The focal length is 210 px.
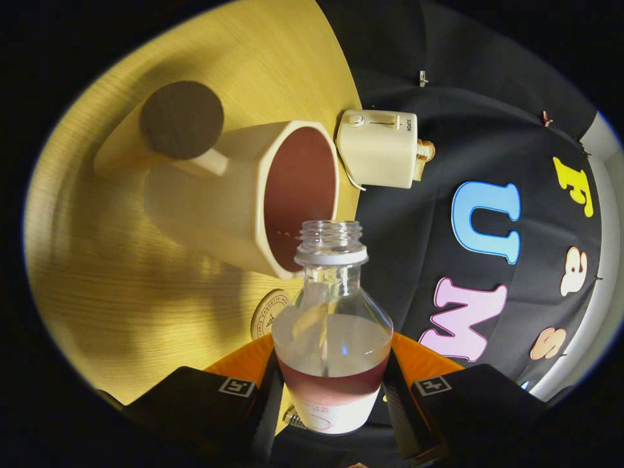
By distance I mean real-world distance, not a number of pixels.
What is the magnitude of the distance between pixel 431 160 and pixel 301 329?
80.3 cm

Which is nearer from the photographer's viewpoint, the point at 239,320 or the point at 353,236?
the point at 353,236

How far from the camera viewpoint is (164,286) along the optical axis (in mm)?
126

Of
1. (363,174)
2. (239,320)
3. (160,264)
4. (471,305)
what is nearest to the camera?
(160,264)

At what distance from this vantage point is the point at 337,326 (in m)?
0.085

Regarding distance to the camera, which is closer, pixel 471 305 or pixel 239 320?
pixel 239 320

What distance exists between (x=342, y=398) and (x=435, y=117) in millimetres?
1027

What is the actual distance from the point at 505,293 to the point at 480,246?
0.224 metres

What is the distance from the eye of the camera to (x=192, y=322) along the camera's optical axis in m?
0.146

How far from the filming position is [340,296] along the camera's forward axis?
91 millimetres

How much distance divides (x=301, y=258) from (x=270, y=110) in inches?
8.55

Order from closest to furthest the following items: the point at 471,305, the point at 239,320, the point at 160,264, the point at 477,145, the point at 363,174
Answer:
the point at 160,264
the point at 239,320
the point at 363,174
the point at 471,305
the point at 477,145

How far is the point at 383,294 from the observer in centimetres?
64.3

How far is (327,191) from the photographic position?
0.413 ft

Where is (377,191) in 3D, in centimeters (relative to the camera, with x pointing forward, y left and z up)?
(70.8, -22.5, 17.3)

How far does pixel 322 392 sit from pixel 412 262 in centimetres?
63.5

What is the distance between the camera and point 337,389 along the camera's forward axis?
78mm

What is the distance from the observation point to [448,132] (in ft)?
2.098

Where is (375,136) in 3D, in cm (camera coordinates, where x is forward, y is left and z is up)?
(33.8, -10.9, 20.5)

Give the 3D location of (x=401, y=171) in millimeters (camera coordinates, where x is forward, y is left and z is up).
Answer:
(401, -183, 154)

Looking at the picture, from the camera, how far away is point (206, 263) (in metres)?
0.166

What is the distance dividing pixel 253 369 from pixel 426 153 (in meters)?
0.489

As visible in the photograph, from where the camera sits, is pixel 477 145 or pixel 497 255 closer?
pixel 497 255
